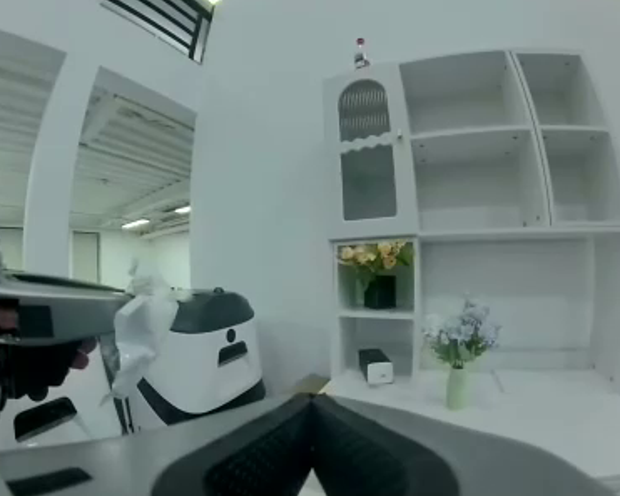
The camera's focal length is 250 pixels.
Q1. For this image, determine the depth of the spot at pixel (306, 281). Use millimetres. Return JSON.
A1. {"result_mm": 1183}

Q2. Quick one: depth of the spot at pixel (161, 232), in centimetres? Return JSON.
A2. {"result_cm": 524.9}

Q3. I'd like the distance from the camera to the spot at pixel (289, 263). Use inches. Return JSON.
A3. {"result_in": 48.5}

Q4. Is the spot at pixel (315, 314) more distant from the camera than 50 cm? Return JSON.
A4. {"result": true}

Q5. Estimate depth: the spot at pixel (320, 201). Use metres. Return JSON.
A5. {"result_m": 1.167}

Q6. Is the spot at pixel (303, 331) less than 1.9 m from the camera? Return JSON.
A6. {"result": true}

